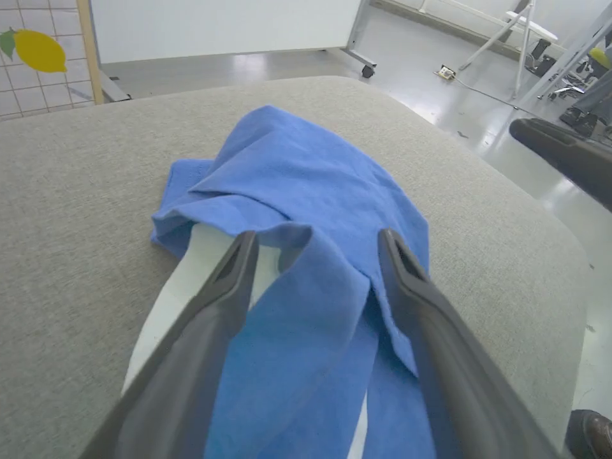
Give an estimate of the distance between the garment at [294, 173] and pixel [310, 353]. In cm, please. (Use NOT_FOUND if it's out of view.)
roughly 9.6cm
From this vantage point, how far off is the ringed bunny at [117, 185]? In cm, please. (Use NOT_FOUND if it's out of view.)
NOT_FOUND
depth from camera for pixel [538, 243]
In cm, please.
roughly 34.7cm
